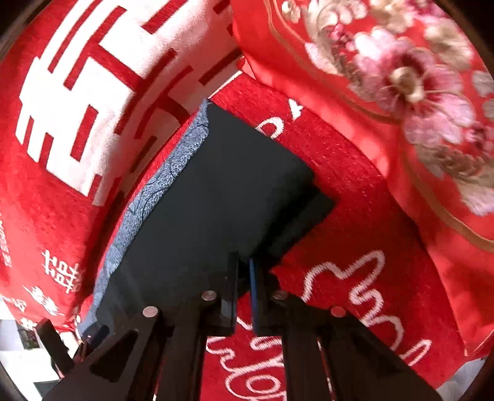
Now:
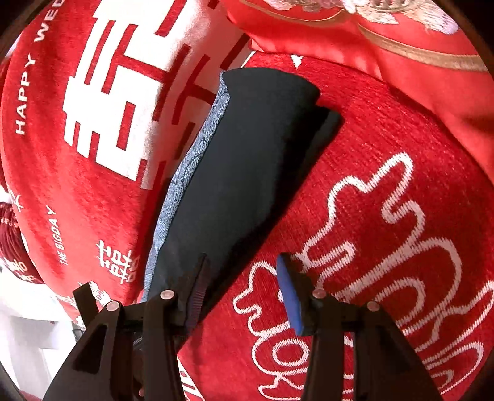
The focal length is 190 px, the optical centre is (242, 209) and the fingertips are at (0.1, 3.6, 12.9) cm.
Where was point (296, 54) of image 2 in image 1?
[296, 101]
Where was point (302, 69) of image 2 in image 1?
[299, 125]
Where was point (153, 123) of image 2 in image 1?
[114, 136]
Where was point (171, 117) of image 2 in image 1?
[135, 131]
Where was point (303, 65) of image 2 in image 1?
[302, 120]
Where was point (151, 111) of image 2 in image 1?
[114, 122]
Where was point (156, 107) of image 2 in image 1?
[121, 118]
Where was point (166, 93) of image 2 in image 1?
[135, 104]
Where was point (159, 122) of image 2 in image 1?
[121, 136]
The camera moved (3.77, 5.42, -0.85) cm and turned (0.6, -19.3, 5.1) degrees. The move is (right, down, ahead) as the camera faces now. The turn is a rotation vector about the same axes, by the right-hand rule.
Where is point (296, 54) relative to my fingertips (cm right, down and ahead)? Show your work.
Same point in image 1: (296, 101)
Lens distortion: too large to triangulate
Depth ≈ 14.0 cm
Right of the camera ≈ 5.6 cm
Down from the camera ≈ -15.9 cm
From the fingertips = (right, down, depth) - fingertips = (5.6, -15.9, 14.0) - (0.1, 3.6, 12.9) = (5.5, -19.5, 1.1) cm
Between the fingers? no
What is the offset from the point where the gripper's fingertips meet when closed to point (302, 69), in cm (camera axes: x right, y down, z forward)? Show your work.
Same point in image 1: (299, 125)
Lens distortion: too large to triangulate
Depth ≈ 13.6 cm
Right of the camera ≈ 5.6 cm
Down from the camera ≈ -13.2 cm
From the fingertips = (right, down, depth) - fingertips = (5.6, -13.2, 13.6) - (0.1, 3.6, 12.9) = (5.5, -16.8, 0.7) cm
Between the fingers? no
